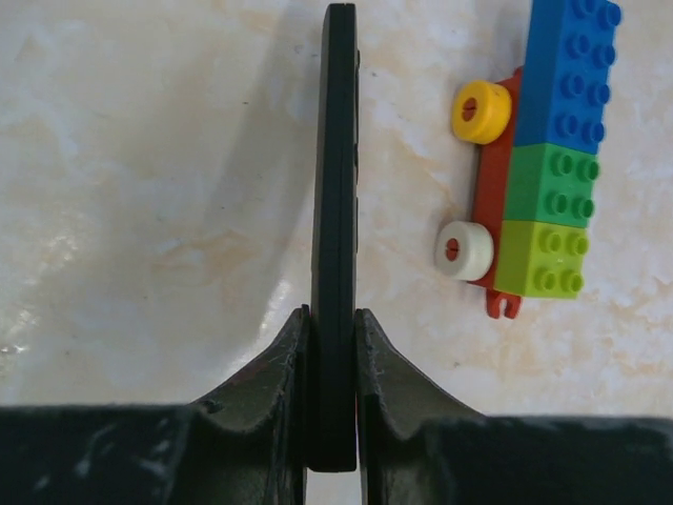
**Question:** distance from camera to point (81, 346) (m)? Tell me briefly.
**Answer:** Approximately 0.163m.

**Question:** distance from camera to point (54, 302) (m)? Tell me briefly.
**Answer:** Approximately 0.159m.

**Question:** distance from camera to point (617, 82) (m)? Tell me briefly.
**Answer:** Approximately 0.263m.

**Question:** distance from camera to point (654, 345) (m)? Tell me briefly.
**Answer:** Approximately 0.302m.

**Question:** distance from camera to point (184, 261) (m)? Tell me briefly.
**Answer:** Approximately 0.175m.

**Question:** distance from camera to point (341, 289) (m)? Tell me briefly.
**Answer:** Approximately 0.122m.

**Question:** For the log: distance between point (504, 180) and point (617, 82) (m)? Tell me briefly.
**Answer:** It comes to 0.129m.

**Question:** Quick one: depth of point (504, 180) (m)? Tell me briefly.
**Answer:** About 0.202m from the camera.

